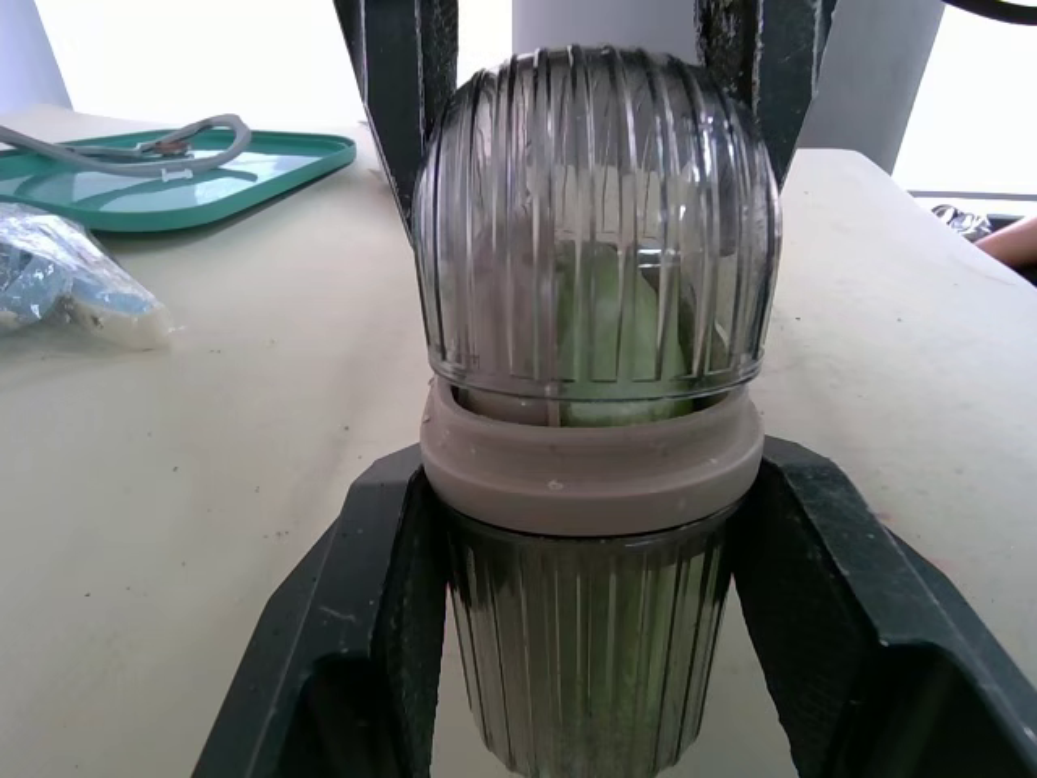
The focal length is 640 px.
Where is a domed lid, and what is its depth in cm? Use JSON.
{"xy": [600, 222], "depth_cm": 6.2}
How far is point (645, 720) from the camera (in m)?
0.08
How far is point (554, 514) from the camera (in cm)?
6.6
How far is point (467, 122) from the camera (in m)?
0.07
